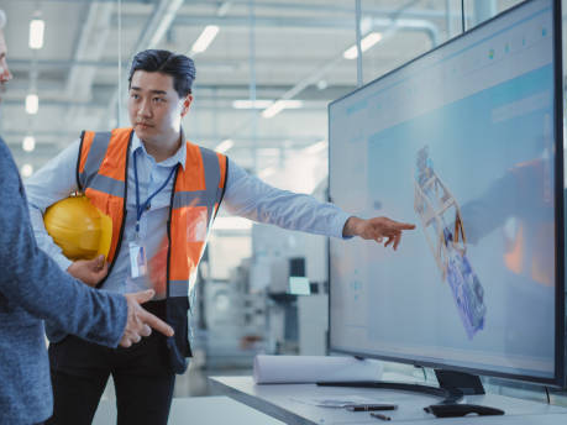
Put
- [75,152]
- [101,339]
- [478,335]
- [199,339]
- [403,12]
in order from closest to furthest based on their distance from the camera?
[101,339], [478,335], [75,152], [403,12], [199,339]

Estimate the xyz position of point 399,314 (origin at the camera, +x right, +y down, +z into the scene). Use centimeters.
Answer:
(30, 27, 197)

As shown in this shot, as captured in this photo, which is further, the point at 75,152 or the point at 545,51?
the point at 75,152

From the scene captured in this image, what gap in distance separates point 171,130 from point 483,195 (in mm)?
869

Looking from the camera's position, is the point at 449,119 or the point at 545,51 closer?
the point at 545,51

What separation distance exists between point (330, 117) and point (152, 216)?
0.71 m

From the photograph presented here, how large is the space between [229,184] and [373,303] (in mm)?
533

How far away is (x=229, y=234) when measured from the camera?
22931 mm

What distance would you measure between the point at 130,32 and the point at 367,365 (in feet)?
30.5

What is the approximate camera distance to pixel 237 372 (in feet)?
28.6

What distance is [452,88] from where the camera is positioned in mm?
1784

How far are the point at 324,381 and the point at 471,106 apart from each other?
85cm

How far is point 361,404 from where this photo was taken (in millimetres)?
1594

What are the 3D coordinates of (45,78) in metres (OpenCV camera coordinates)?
(-4.05, -2.28, 12.50)

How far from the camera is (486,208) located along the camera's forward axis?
163cm

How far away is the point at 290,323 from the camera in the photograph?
8.76 metres

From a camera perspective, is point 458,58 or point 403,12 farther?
point 403,12

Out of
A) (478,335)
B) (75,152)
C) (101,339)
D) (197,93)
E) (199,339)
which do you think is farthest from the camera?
(197,93)

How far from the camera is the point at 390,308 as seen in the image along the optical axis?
2011 mm

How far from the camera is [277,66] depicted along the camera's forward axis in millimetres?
12814

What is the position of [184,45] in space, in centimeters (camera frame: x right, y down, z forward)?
(-148, -251, 1113)

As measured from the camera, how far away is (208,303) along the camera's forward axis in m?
10.8

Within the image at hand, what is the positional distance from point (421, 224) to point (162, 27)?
739cm
